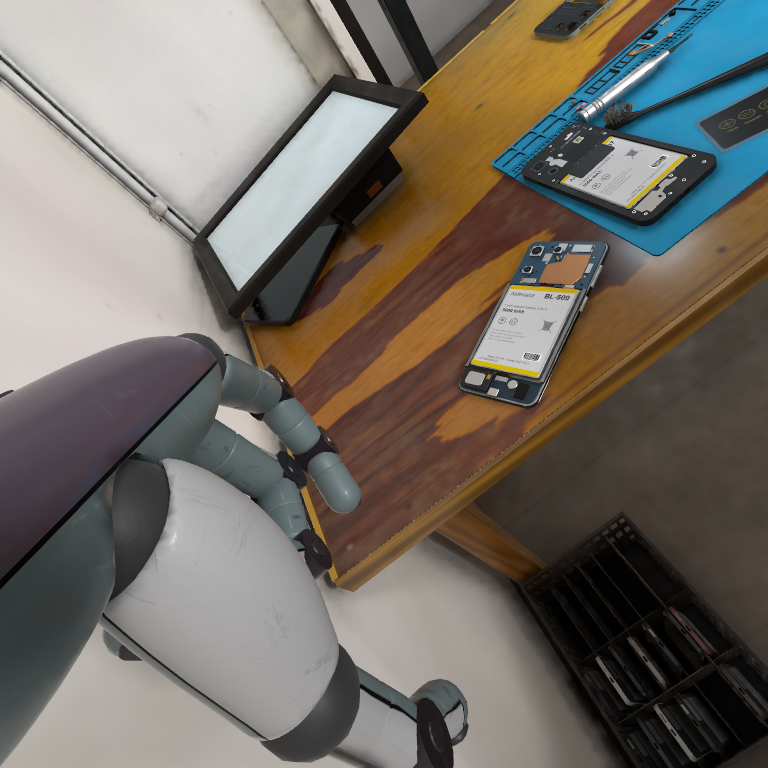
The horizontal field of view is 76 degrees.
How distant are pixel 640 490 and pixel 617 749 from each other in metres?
0.458

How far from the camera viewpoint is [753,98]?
1.321ft

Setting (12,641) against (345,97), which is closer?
(12,641)

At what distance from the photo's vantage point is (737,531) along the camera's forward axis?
888mm

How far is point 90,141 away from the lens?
648 millimetres

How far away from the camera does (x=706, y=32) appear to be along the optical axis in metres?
0.473

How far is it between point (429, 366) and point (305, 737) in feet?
1.217

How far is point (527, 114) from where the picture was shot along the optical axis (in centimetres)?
56.5

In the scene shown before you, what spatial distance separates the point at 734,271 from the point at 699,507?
2.514 feet

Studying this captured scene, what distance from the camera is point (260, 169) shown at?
72.2 cm

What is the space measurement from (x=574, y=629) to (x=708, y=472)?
1.325ft

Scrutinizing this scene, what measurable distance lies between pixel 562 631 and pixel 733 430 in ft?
1.713

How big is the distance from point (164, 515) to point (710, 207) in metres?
0.439

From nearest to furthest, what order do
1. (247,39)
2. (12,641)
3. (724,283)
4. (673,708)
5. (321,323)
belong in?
(12,641)
(724,283)
(321,323)
(247,39)
(673,708)

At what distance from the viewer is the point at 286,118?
730mm

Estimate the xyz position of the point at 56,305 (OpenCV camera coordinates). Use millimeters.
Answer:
(-239, -57, 357)

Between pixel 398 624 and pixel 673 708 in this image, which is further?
pixel 673 708

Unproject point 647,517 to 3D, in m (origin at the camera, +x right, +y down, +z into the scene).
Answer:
(0.527, 0.267, 0.976)

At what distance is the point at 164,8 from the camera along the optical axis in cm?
60.5

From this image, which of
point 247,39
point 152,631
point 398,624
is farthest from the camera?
point 247,39

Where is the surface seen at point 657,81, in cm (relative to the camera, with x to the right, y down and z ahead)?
(26.6, -29.4, 47.5)

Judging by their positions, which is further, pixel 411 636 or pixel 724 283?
pixel 411 636

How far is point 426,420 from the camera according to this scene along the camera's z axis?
1.372 ft
